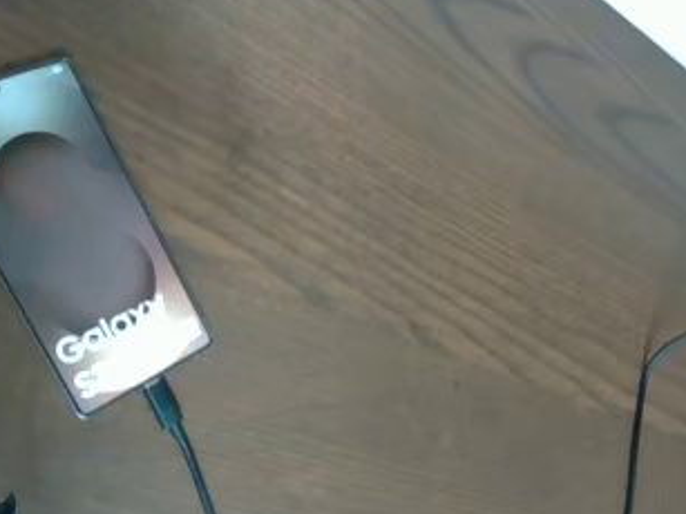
Prompt: From the camera, how far is the surface at (x=675, y=30)?
A) 66 centimeters
B) 38 centimeters
Response: A

Prompt: Is the surface at (x=50, y=48) more in the foreground than the surface at (x=595, y=12)?
A) Yes
B) No
Response: A

Prompt: depth of the surface at (x=631, y=139)
A) 99 centimeters
B) 155 centimeters
C) 64 centimeters
Response: C

